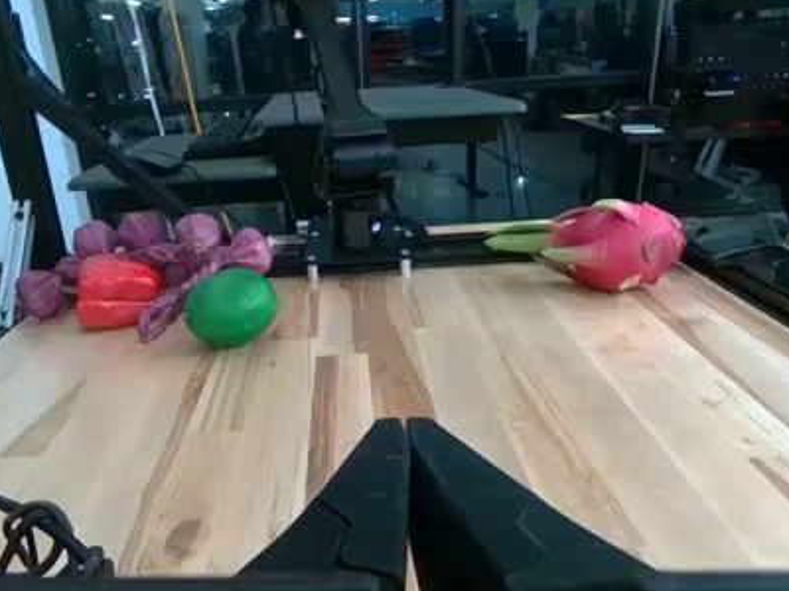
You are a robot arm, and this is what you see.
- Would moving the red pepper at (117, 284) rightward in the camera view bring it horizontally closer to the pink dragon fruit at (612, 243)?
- yes
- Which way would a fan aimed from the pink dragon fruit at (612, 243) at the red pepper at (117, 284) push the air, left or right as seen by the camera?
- left
